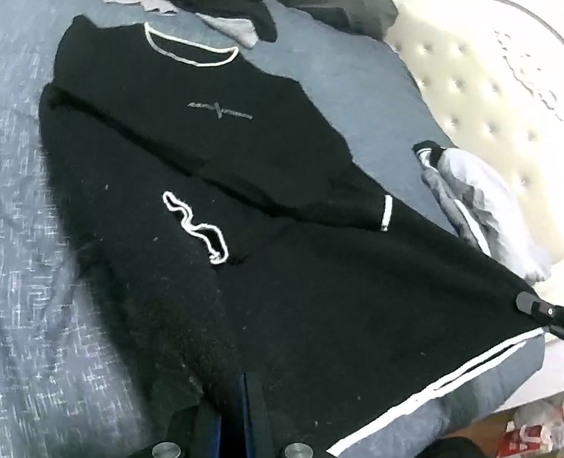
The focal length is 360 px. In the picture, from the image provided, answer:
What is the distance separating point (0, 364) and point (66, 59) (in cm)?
37.1

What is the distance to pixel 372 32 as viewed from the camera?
1174 mm

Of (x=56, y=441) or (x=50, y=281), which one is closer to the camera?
(x=56, y=441)

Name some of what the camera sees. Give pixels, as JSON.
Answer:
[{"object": "fuzzy black sweater", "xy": [287, 295]}]

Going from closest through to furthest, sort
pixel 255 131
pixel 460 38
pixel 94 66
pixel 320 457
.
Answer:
pixel 320 457 → pixel 94 66 → pixel 255 131 → pixel 460 38

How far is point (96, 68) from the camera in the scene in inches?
15.04

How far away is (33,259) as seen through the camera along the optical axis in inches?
9.77

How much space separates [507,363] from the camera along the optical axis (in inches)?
24.11

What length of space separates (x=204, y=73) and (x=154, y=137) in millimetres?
193

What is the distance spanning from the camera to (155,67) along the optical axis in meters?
0.450

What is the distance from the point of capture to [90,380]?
0.223 meters

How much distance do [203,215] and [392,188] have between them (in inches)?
17.81

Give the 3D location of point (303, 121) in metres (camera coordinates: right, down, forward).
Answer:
(0.037, -0.170, 0.558)

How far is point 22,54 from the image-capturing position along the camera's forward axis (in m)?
0.337

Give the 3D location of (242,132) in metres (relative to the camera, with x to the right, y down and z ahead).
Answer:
(-0.049, -0.127, 0.459)

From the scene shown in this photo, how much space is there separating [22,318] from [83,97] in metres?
0.251

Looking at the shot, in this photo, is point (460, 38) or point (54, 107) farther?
point (460, 38)

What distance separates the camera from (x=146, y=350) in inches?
10.25
